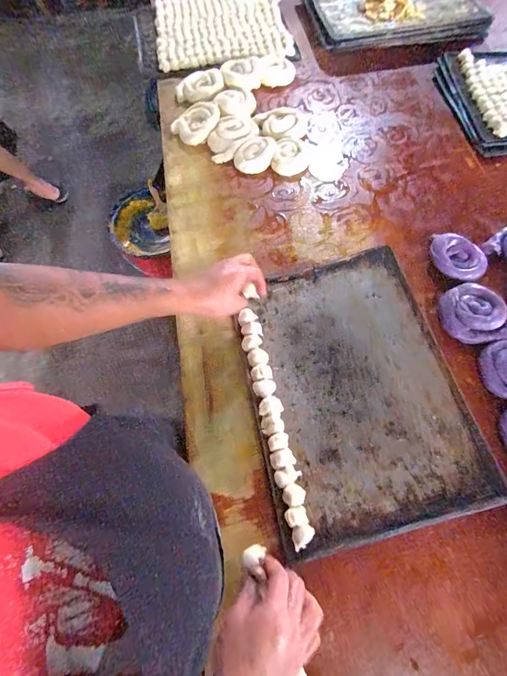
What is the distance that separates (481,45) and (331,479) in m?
1.219

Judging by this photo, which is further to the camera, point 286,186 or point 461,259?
point 286,186

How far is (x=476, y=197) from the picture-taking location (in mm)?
707

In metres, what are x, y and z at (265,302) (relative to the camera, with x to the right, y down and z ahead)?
(0.022, -0.069, 0.658)

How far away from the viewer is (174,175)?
0.760 meters

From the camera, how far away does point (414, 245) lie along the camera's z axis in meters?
0.670

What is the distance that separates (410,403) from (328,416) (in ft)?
0.416

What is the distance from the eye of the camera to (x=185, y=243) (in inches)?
27.44

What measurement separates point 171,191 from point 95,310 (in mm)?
412

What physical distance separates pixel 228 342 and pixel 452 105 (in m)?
0.824

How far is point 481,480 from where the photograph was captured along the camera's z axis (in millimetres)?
505

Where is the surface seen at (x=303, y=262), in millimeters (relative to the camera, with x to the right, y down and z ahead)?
(99, -149, 670)

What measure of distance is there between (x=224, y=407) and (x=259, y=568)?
22.7 cm

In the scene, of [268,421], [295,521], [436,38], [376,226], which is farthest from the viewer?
[436,38]

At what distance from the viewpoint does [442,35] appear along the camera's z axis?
86.4cm

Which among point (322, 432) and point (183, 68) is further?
point (183, 68)

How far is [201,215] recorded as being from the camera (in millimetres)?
726

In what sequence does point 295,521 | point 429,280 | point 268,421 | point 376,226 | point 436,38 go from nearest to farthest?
point 295,521 < point 268,421 < point 429,280 < point 376,226 < point 436,38

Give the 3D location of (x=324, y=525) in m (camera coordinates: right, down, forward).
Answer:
(0.101, 0.263, 0.515)

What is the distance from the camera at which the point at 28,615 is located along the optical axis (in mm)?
192

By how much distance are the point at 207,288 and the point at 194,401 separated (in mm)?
208

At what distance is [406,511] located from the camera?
1.663ft

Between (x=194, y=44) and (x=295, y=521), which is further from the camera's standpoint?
(x=194, y=44)
